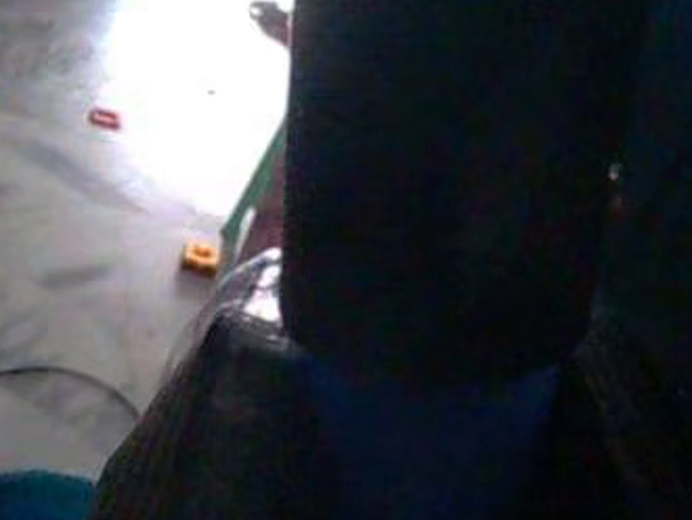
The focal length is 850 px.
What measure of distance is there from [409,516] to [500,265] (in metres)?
0.021

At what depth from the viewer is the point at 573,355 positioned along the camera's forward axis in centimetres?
7.0

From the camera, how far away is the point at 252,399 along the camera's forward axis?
0.063 meters

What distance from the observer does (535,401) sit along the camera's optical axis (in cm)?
6.6

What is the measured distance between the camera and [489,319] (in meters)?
0.061

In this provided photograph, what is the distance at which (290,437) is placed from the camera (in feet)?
0.204

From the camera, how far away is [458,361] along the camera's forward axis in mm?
62

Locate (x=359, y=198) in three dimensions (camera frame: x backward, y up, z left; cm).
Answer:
(-6.0, 0.4, -0.1)

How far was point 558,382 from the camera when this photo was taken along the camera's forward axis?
69 mm

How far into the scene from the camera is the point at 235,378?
64 millimetres

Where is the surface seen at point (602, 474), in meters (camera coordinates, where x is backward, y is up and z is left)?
(-0.062, -0.015, -0.018)

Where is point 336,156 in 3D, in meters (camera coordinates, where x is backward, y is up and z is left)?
(-0.060, 0.007, 0.001)

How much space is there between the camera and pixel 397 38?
0.058 meters
